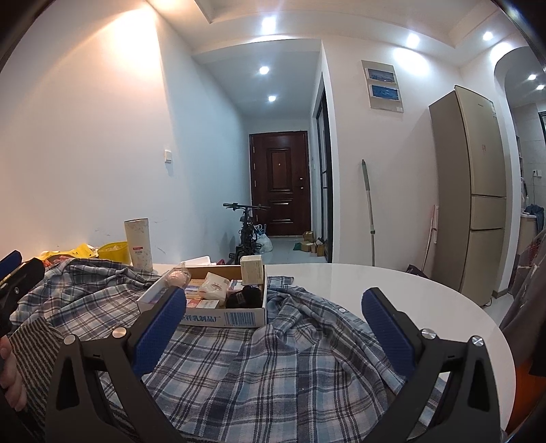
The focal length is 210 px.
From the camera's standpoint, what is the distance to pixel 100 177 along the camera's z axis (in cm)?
75.1

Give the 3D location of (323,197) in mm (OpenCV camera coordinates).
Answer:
(763, -447, 3025)

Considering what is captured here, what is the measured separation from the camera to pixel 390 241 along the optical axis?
1.496 meters

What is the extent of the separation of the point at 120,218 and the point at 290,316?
1.066 metres

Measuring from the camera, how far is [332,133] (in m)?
1.575

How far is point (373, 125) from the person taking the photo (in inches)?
54.31

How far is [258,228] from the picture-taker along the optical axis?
3232 millimetres

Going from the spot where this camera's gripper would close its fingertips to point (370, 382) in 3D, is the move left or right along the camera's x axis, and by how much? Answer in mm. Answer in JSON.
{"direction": "right", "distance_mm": 110}

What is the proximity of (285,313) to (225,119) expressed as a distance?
291.0 centimetres

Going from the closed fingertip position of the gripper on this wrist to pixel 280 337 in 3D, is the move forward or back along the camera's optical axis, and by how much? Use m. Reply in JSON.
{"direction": "forward", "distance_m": 0.129}

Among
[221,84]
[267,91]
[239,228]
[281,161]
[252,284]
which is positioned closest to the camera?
[252,284]

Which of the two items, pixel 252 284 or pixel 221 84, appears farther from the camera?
pixel 221 84

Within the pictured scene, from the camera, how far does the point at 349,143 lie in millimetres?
1435

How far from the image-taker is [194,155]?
1.800m

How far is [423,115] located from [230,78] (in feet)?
7.319

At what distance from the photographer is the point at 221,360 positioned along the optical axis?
0.779 feet

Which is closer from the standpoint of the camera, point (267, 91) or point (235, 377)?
point (235, 377)

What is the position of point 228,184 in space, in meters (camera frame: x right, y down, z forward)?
(-0.612, -0.606, 2.842)

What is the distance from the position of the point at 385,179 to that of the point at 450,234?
0.729 metres

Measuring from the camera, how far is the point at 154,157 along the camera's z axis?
1.203m

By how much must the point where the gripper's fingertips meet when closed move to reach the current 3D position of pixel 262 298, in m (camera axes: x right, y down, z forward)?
(-0.016, 0.082, 0.210)

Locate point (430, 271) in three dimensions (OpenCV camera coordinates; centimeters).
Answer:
(142.9, 39.4, 147.3)

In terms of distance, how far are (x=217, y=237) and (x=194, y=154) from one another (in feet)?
3.353

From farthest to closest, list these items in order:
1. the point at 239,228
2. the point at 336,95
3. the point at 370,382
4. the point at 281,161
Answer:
1. the point at 281,161
2. the point at 239,228
3. the point at 336,95
4. the point at 370,382

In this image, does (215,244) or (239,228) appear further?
(239,228)

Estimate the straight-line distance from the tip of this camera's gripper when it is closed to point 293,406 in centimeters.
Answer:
15.5

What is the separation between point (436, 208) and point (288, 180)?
3.102 meters
